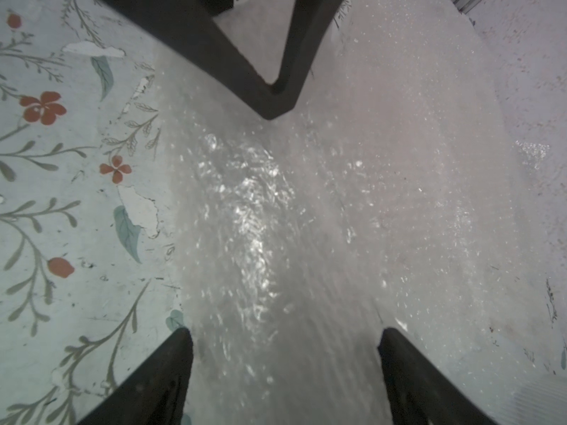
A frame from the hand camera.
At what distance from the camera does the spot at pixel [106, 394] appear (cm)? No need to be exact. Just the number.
12
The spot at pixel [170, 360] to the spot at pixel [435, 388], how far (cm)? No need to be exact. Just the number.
8
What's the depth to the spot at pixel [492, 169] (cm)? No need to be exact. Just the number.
34
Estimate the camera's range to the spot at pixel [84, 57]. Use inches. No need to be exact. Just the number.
6
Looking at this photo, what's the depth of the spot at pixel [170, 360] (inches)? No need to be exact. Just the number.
3
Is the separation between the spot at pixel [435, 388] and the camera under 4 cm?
No.
